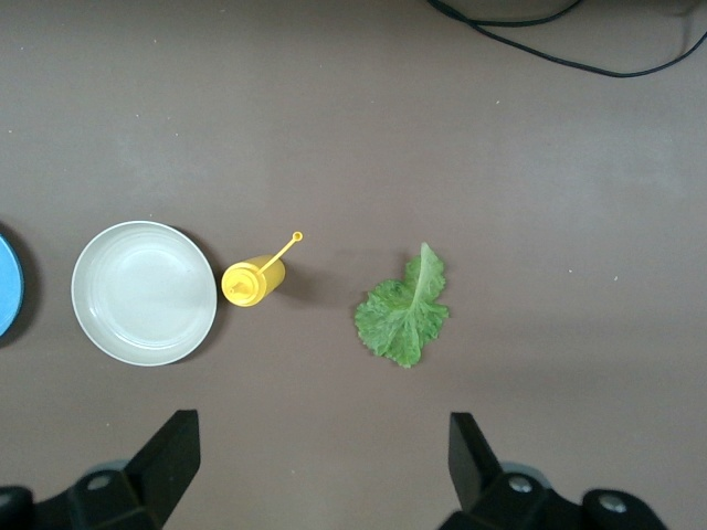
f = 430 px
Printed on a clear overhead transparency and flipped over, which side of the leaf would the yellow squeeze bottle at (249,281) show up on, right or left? Right
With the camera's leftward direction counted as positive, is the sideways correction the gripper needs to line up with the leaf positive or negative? Negative
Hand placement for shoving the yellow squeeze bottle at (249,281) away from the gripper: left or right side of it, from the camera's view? Right
